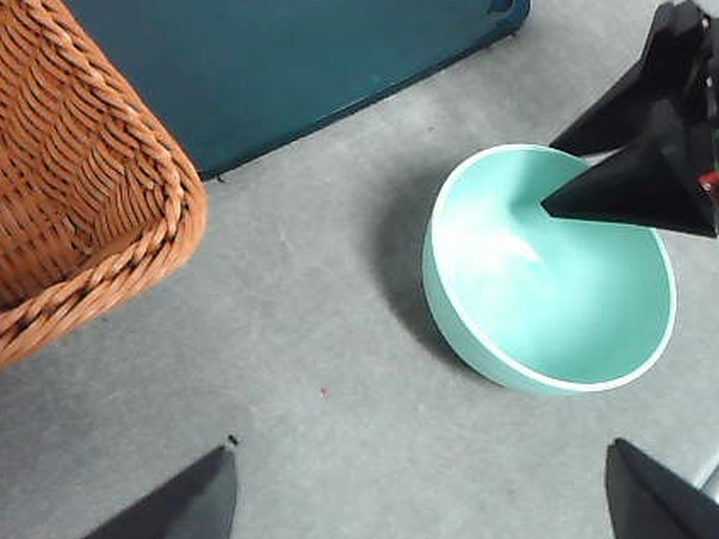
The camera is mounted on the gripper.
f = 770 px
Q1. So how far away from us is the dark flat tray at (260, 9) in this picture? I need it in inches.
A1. Relative to the camera, the dark flat tray at (260, 9) sits at a depth of 16.4in.

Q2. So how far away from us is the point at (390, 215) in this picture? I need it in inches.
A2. Relative to the camera, the point at (390, 215) sits at a depth of 15.2in.

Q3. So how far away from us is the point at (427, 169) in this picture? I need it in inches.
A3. Relative to the camera, the point at (427, 169) sits at a depth of 16.0in.

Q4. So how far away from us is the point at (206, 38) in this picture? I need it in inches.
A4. Relative to the camera, the point at (206, 38) sits at a depth of 15.6in.

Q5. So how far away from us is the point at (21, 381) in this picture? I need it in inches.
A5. Relative to the camera, the point at (21, 381) sits at a depth of 11.9in.

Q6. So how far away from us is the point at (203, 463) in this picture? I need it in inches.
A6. Relative to the camera, the point at (203, 463) sits at a depth of 4.5in.

